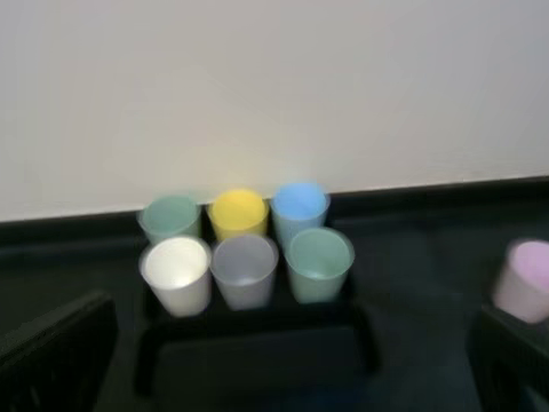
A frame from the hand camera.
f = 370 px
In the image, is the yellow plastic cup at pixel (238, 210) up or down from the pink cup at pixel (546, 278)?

up

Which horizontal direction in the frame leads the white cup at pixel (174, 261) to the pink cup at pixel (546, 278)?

right

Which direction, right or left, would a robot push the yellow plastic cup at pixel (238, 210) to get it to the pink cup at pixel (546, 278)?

right

